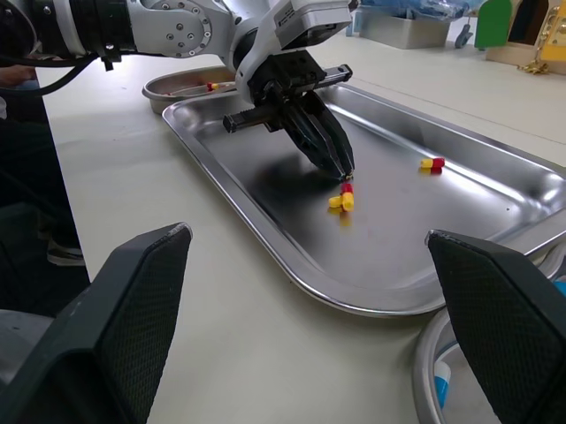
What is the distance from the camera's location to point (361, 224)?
0.23 m

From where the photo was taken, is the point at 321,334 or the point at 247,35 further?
the point at 247,35

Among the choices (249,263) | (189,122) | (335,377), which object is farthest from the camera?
(189,122)

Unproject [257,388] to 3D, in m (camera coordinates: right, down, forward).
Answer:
(-0.009, 0.072, 0.140)

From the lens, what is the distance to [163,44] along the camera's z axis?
29.9cm

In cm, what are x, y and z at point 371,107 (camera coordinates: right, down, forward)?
(9.5, -11.0, 35.9)

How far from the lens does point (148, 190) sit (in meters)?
0.27

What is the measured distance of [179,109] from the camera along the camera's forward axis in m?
0.35

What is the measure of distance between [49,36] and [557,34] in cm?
60.8

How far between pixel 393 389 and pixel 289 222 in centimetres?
11.9

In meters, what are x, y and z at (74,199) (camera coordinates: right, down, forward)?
(-0.153, -0.010, 0.256)

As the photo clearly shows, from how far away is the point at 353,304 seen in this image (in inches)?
5.92

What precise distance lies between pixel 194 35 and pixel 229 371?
276 mm

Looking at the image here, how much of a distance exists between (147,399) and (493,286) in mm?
76

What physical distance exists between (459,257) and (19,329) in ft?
1.14

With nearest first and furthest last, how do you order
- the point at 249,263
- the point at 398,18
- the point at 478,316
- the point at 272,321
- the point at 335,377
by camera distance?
the point at 478,316 < the point at 335,377 < the point at 272,321 < the point at 249,263 < the point at 398,18

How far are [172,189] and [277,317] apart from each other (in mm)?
147

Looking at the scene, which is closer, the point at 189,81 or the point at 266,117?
the point at 266,117

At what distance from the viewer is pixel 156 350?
7.4 cm

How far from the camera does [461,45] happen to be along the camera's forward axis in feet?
2.25

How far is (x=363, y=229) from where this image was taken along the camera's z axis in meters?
0.22

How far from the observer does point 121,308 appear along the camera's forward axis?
6.0 centimetres

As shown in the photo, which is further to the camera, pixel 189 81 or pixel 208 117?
pixel 189 81
